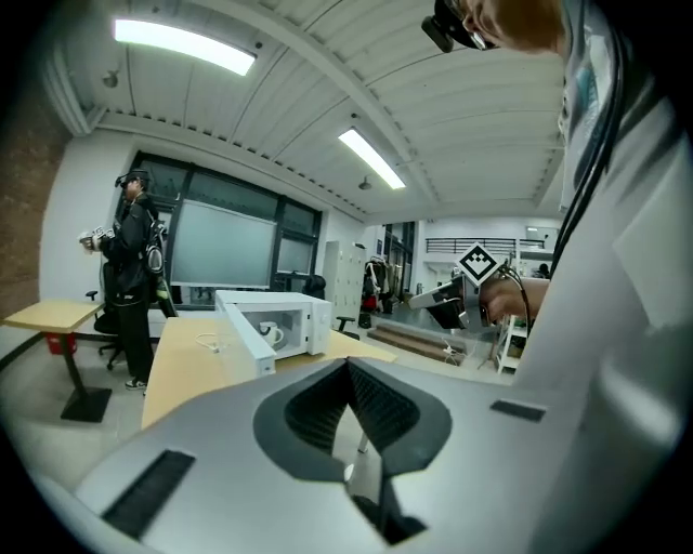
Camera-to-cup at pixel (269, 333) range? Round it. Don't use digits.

sixty-two centimetres

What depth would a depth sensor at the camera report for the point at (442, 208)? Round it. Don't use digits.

three hundred eight centimetres

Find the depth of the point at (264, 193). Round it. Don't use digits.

two hundred seventy centimetres

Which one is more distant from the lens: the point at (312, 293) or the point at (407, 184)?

the point at (407, 184)

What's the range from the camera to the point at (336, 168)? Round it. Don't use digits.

two hundred forty-eight centimetres

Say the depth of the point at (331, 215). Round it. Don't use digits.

three hundred sixty centimetres

